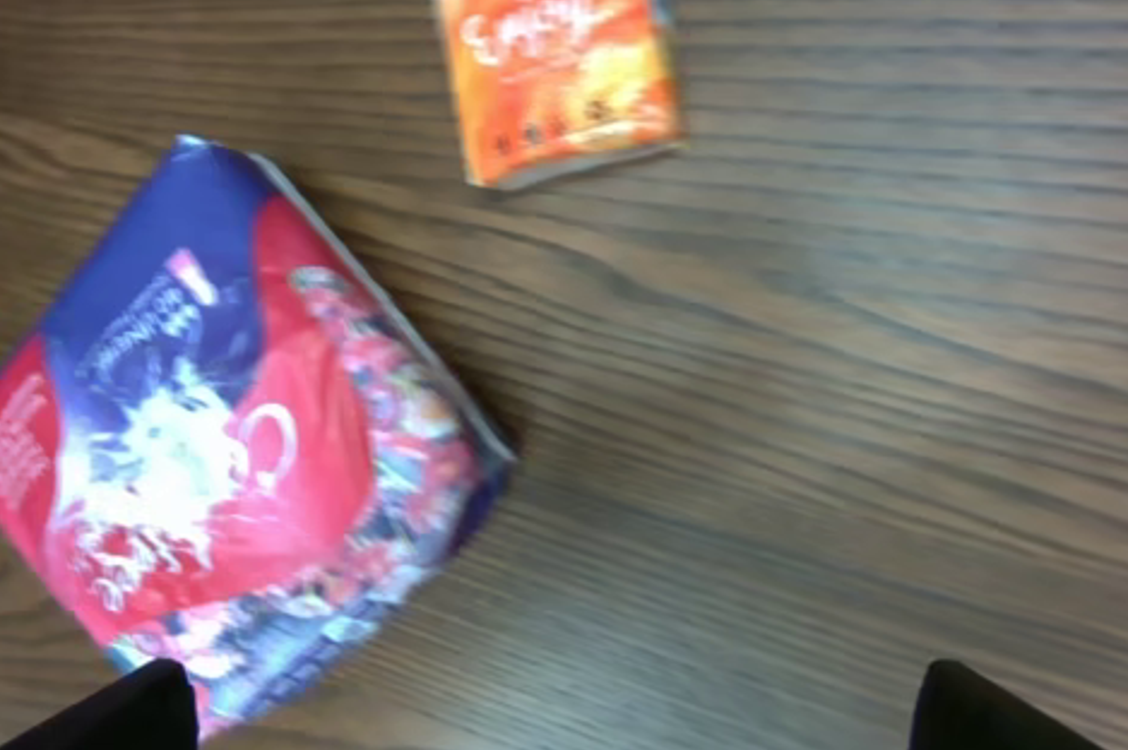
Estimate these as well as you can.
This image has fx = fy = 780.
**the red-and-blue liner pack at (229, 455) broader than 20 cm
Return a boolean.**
false

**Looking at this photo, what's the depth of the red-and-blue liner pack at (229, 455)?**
19.4 cm

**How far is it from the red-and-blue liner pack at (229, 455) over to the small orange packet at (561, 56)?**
12.7 cm

